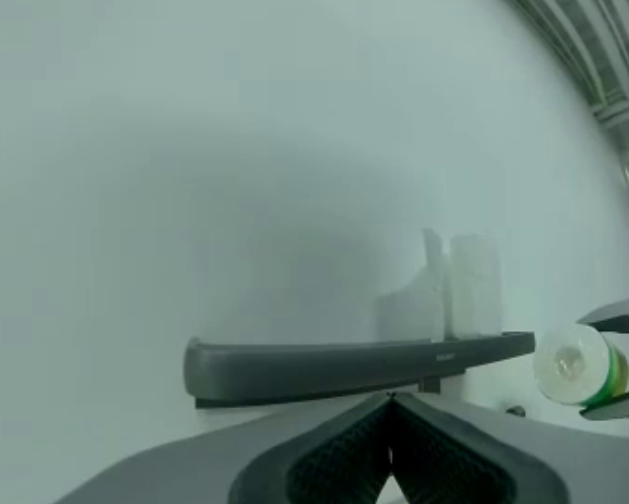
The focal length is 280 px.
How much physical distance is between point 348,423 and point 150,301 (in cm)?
16.8

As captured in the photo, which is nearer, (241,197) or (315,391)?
(315,391)

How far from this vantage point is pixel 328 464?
0.224 ft

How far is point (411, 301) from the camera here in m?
0.273

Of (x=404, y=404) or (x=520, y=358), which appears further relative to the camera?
(x=520, y=358)

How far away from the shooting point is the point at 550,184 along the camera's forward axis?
1.663ft

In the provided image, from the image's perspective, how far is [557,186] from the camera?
20.89 inches

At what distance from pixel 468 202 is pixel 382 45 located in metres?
0.266

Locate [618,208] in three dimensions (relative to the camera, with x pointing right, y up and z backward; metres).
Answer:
(1.679, 0.267, -0.975)

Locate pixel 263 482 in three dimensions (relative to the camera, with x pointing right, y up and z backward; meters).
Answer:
(-0.014, -0.049, -0.051)

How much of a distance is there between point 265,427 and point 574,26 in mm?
2098

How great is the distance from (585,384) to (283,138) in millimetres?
390

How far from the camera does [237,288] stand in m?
0.215

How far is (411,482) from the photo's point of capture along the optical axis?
0.082m

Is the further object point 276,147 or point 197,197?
point 276,147

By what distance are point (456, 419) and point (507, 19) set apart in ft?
4.536

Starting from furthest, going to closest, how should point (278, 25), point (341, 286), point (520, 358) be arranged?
1. point (520, 358)
2. point (278, 25)
3. point (341, 286)

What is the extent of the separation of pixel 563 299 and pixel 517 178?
0.918 feet

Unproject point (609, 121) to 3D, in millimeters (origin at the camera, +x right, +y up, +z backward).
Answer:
(2226, 1087, -1293)

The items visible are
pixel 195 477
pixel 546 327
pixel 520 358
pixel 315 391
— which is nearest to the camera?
pixel 195 477

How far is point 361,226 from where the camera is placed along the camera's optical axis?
26.8cm

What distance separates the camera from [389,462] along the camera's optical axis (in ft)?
0.314

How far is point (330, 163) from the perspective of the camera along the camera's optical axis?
10.60 inches
